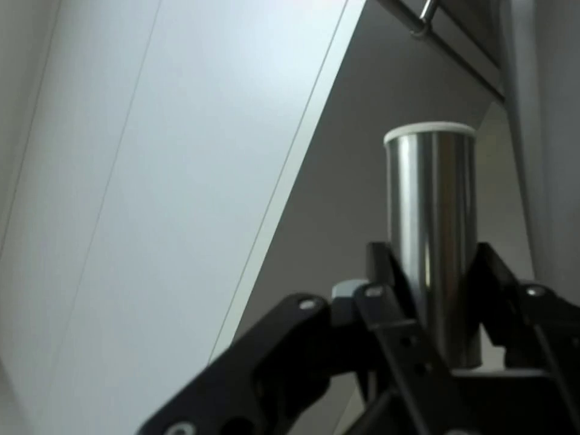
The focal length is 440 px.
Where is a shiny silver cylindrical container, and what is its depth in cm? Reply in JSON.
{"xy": [431, 174], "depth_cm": 14.2}
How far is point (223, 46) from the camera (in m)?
0.48
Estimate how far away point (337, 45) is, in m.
0.39
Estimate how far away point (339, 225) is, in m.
0.50
